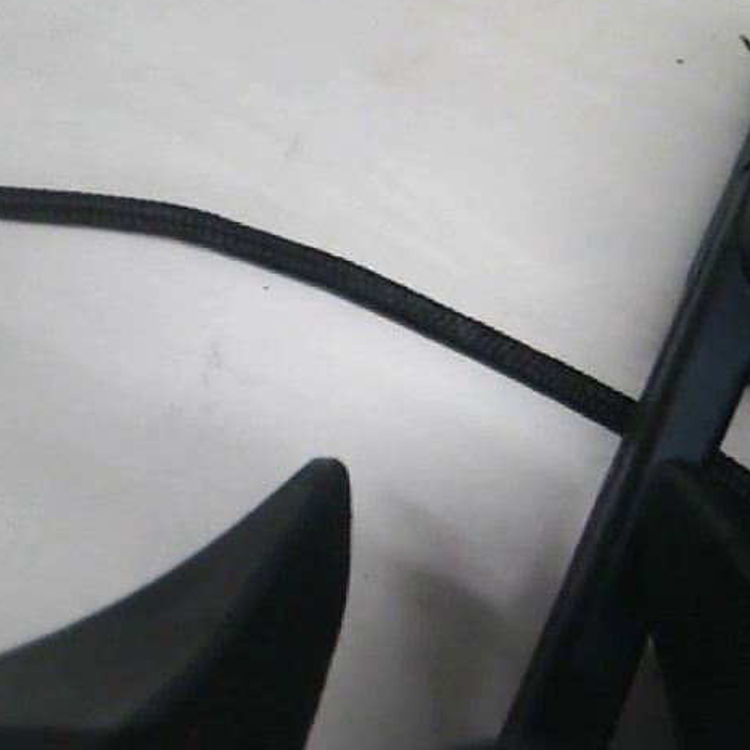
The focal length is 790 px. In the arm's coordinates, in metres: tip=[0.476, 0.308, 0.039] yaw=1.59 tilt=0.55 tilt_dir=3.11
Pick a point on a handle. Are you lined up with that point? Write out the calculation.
Handle: pixel (675, 396)
Where the gripper would land: (474, 534)
Error right in the image ≈ 0.032 m
Error up in the image ≈ 0.025 m
Image right, in the arm's axes = (cos(yaw), sin(yaw)) = (cos(1.59), sin(1.59)) = (-0.019, 1.000)
Image up, in the arm's axes = (-sin(yaw), cos(yaw)) = (-1.000, -0.019)
Move = error right × image right + error up × image up = 0.032 × (-0.019, 1.000) + 0.025 × (-1.000, -0.019) = (-0.026, 0.032) m
New position = tip + move = (0.476, 0.308) + (-0.026, 0.032) = (0.450, 0.340) m
Distance to move = √((-0.026)² + 0.032²) = 0.041 m
Lined up (within 0.02 m)? 0.041 ≥ 0.02, so no
